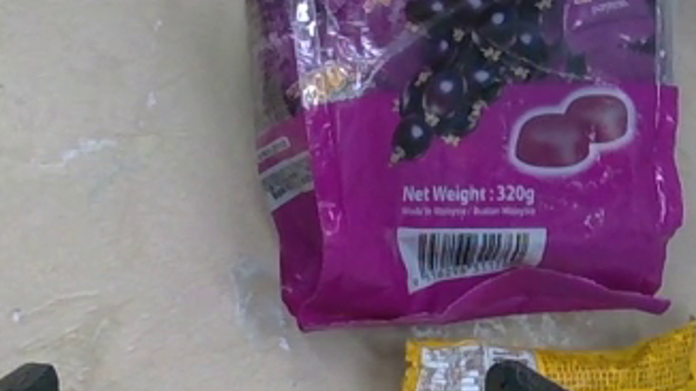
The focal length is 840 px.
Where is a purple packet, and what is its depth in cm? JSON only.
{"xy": [468, 148], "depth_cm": 26.2}
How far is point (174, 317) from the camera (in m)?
0.301
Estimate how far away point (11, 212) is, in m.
0.294
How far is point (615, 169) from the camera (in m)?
0.263
